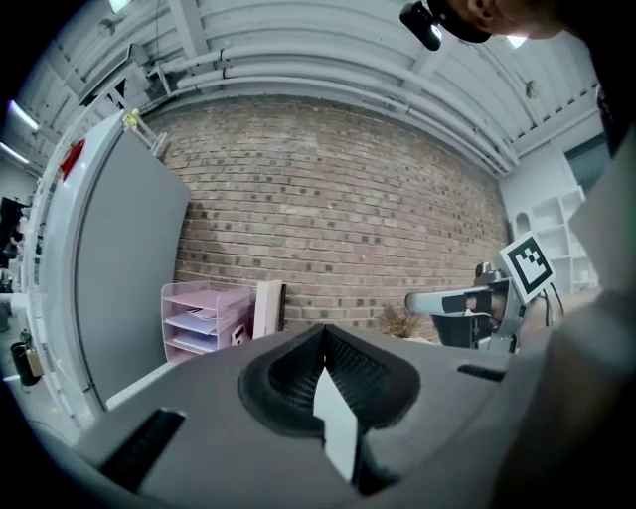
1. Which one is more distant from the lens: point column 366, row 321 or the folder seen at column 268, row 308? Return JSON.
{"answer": "point column 366, row 321"}
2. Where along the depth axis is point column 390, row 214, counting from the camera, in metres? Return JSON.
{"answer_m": 0.857}
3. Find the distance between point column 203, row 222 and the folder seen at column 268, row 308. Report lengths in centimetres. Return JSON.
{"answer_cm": 62.0}
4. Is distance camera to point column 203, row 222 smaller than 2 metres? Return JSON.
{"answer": true}
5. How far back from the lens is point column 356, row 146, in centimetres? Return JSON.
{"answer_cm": 89.4}
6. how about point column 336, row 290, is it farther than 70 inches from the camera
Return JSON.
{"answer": false}
